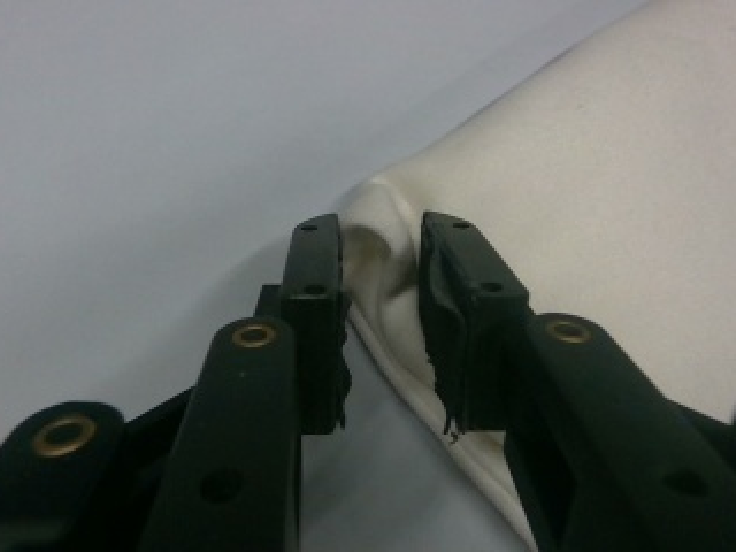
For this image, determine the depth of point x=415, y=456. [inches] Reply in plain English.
Looking through the camera, point x=415, y=456 is about 4.0 inches away.
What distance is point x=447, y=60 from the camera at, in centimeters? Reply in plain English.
In camera coordinates, point x=447, y=60 has a depth of 14.0 centimeters.
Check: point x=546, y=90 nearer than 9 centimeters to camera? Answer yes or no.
no
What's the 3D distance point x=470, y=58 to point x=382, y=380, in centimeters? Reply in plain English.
As the crow flies, point x=470, y=58 to point x=382, y=380 is 9.6 centimeters.
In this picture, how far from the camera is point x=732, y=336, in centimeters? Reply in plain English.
Along the camera's viewing axis, point x=732, y=336 is 11.6 centimeters out.
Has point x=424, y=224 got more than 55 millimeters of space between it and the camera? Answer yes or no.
yes
